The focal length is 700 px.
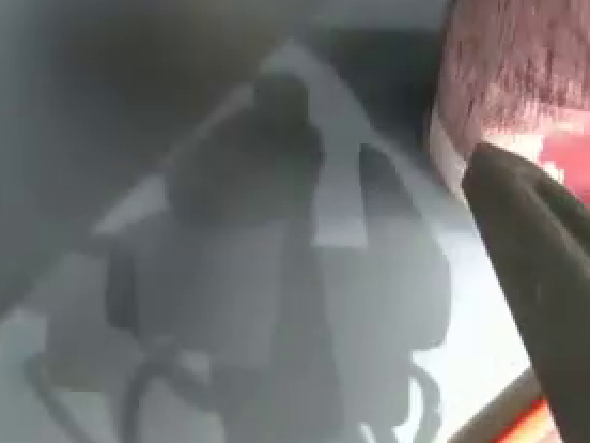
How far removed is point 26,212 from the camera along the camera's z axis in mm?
233

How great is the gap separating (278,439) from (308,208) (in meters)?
0.071

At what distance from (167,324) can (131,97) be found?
7.9 cm

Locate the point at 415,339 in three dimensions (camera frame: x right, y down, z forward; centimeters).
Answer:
(3.4, 3.4, 21.7)

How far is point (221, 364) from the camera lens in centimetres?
21.9

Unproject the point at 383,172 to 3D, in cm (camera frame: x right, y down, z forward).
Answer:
(2.6, -1.5, 22.7)

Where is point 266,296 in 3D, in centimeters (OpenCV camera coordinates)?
(-1.0, 2.3, 22.2)

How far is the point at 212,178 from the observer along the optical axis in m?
0.230

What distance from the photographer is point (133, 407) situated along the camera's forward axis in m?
0.219

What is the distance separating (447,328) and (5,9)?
190 millimetres

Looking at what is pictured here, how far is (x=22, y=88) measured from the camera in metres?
0.241

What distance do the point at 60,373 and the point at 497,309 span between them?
13.5 cm

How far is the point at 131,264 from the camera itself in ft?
0.745

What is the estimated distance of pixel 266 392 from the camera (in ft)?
0.712

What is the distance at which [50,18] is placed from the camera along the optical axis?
24.5 centimetres

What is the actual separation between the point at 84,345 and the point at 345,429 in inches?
3.37

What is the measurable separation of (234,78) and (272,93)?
0.014 meters

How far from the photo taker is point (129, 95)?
0.237 m
